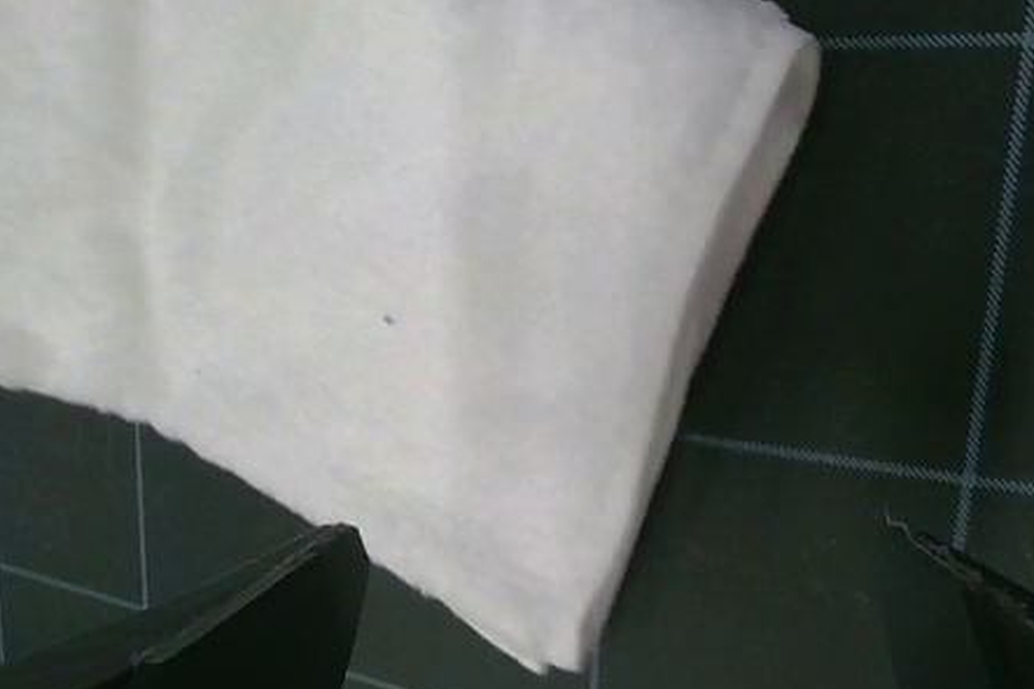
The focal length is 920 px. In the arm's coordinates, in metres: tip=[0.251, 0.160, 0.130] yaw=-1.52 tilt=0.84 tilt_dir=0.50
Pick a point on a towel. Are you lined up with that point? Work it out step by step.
Towel: at (358, 185)
Spot straight below the gripper: (809, 455)
Offset right in the picture ≈ -0.129 m
Offset up in the picture ≈ 0.075 m
Picture right, in the arm's axes = (cos(yaw), sin(yaw)) = (cos(-1.52), sin(-1.52)) = (0.051, -0.999)
Picture up, in the arm's axes = (-sin(yaw), cos(yaw)) = (0.999, 0.051)
Move = offset right × picture right + offset up × picture up = -0.129 × (0.051, -0.999) + 0.075 × (0.999, 0.051) = (0.068, 0.133) m
Goal = tip + move = (0.251, 0.160) + (0.068, 0.133) = (0.319, 0.293) m
Length of the move = √(0.068² + 0.133²) = 0.149 m
Lined up (within 0.02 m)? 0.149 ≥ 0.02, so no
